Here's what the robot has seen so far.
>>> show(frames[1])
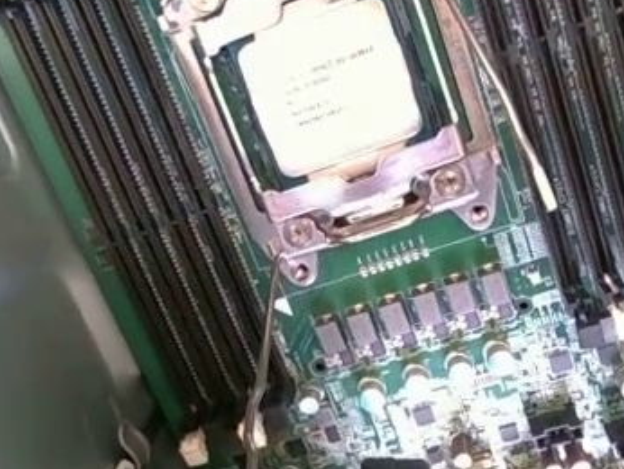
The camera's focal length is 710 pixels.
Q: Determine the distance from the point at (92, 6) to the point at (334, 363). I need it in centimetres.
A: It's about 12.5 cm.
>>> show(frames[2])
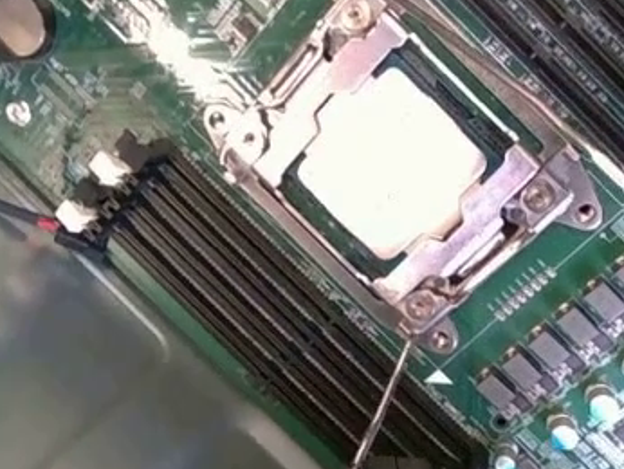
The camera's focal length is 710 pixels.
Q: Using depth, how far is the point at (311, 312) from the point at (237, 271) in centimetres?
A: Around 2.7 cm, point to point.
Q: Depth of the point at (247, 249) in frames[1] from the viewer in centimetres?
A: The point at (247, 249) in frames[1] sits about 21.8 cm away.
